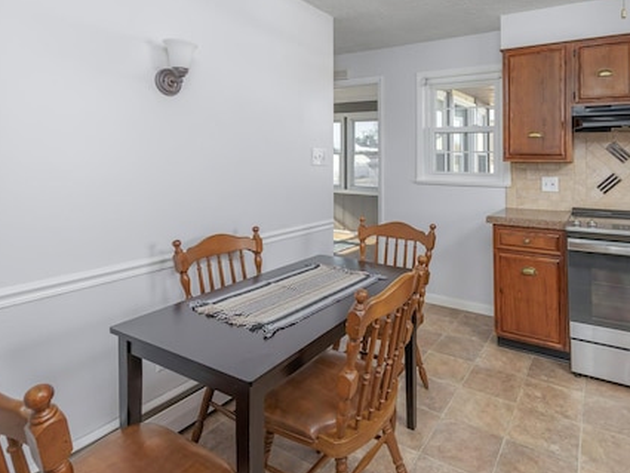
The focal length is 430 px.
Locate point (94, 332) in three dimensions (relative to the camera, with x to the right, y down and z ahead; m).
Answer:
(-0.95, 0.42, 1.99)

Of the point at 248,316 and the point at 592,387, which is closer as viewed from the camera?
the point at 248,316

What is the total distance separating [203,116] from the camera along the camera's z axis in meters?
2.35

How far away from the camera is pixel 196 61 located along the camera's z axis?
2.30m

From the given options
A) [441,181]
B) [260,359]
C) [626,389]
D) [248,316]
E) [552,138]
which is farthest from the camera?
[441,181]

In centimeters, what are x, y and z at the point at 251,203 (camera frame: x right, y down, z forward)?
(-38, -20, 268)

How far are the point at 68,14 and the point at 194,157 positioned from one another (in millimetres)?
788

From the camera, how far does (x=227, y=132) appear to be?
249 centimetres

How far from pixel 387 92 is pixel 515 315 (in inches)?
92.9

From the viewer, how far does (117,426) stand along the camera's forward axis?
2117mm

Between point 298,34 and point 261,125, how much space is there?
753 mm

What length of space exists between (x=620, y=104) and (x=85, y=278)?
3.21m

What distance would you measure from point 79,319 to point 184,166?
0.86 meters

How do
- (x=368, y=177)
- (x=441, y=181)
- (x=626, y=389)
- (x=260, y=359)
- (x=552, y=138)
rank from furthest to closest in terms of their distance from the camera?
(x=368, y=177)
(x=441, y=181)
(x=552, y=138)
(x=626, y=389)
(x=260, y=359)

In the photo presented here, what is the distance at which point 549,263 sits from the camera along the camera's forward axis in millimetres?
2728

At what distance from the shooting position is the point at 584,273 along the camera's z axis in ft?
8.25

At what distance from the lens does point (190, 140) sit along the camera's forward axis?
2300 mm

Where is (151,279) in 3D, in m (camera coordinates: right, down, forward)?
(-0.78, 0.21, 2.18)

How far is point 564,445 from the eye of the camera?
77.9 inches

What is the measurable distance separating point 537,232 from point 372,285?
1451 mm

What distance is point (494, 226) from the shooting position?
2959mm

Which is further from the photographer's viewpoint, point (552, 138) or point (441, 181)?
point (441, 181)

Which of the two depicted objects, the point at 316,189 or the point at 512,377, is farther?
the point at 316,189
